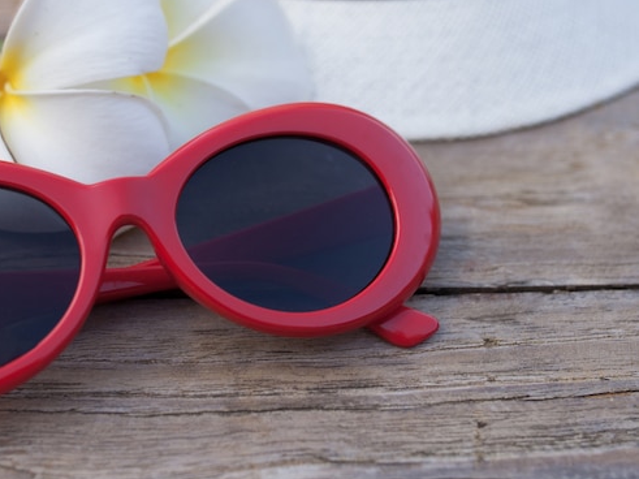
| width of the dark tinted lens located at <288, 223> | 5cm |
| the white flower petal located at <83, 133> z-depth | 34cm |
| the dark tinted lens located at <288, 223> depth | 34cm |
